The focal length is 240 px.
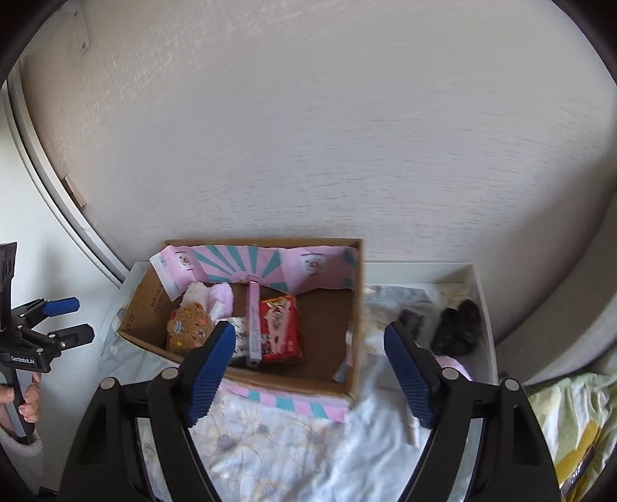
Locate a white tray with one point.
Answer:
(486, 309)

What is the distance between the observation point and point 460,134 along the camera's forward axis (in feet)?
0.508

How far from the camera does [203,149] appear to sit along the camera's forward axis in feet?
0.706

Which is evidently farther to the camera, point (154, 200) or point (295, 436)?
point (154, 200)

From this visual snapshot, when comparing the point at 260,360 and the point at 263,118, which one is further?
the point at 260,360

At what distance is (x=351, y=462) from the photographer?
0.622 feet

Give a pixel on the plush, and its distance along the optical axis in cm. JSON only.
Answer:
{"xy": [189, 326], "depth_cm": 24.9}

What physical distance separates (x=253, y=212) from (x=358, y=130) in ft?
0.509

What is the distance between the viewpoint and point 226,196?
26.4cm

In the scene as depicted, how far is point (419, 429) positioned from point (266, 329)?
0.221m

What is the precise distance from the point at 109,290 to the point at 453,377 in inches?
23.26

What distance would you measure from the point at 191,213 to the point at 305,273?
178mm

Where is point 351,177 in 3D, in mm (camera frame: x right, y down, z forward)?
(41, -82, 218)

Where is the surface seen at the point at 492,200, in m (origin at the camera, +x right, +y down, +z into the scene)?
(0.197, -0.066, 0.192)

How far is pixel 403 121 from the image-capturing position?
0.163 meters

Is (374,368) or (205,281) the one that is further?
(205,281)

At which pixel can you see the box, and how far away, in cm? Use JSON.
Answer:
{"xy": [270, 380], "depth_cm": 18.3}

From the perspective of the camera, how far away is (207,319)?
0.265 meters

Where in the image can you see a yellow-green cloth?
[571,425]

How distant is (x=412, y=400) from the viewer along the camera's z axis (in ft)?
0.239

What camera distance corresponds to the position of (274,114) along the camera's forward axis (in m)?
0.180
